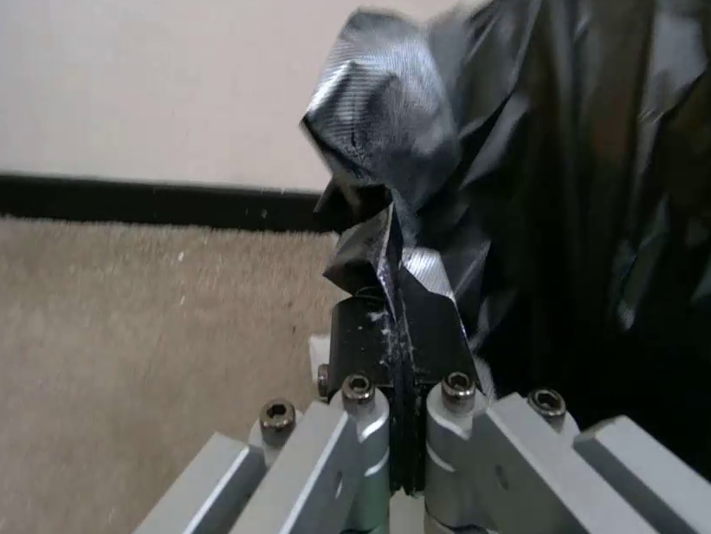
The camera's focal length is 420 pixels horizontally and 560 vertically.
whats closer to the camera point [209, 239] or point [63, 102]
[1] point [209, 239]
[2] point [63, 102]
2
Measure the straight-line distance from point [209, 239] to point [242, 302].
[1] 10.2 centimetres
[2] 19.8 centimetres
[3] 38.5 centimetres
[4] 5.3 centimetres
1
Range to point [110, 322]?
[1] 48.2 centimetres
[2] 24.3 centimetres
1
